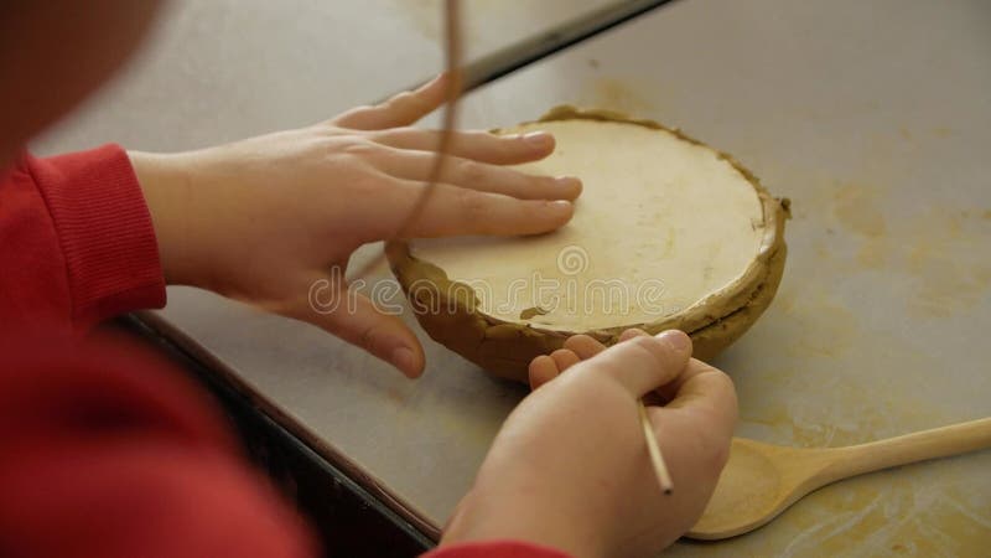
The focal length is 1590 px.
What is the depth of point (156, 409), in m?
0.547
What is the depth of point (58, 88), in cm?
43.9
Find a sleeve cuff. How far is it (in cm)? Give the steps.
Location: (102, 232)
Endpoints: (76, 153), (126, 310)
Span in pixels = √((126 - 76)² + (310 - 153)²) = 165 px
Actual span ≈ 6.5 cm
Depth = focal length · actual span / span in pixels = 1590 · 6.5 / 165 = 62.6 cm
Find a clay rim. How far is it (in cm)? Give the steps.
Location: (683, 318)
Endpoints: (393, 273), (783, 239)
Span in pixels = √((783 - 393)² + (273 - 239)²) = 391 px
Actual span ≈ 14.6 cm
Depth = focal length · actual span / span in pixels = 1590 · 14.6 / 391 = 59.4 cm
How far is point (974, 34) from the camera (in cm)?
79.2
